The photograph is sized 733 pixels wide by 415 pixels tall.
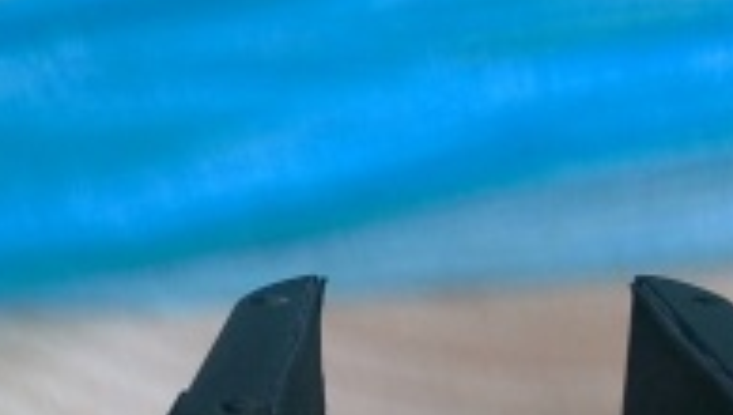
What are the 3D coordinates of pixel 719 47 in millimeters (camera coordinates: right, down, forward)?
(99, -45, 231)

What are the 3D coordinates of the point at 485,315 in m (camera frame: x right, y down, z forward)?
(0.027, 0.024, 0.181)

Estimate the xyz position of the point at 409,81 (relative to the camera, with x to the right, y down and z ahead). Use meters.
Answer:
(0.012, -0.034, 0.231)

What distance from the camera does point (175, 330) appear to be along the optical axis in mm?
189

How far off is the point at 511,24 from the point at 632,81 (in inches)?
1.58

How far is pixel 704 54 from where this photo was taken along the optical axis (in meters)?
0.229

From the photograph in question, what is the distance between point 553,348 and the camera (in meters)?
0.174

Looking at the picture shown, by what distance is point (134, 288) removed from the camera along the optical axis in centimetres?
19.6

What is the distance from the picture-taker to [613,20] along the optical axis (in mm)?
242

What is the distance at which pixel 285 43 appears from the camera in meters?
0.246

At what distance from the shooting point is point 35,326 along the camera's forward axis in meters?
0.195

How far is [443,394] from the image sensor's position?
6.68 inches

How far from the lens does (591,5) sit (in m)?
0.247
